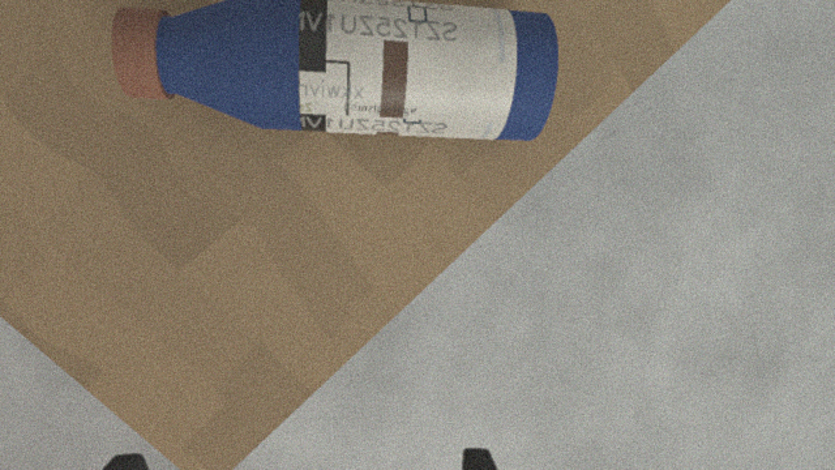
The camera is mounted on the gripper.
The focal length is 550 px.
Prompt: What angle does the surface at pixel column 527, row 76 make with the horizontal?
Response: 8 deg

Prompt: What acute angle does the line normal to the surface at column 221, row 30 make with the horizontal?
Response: 64 deg

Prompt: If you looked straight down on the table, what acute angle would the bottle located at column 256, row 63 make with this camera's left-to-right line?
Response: 2 deg

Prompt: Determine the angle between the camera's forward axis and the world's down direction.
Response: 11 deg

